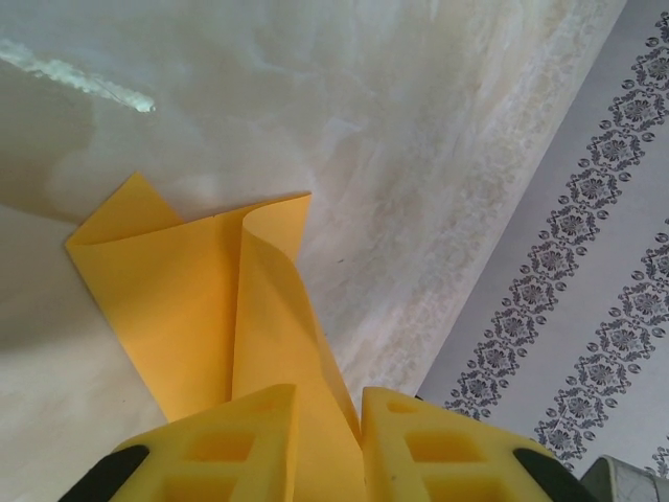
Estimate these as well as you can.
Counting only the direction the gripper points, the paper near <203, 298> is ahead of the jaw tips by 2.8 cm.
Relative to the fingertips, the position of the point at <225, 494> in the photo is lower.
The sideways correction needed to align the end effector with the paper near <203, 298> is 3.6 cm left.
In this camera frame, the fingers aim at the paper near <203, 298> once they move up.
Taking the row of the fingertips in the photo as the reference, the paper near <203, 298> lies above it.
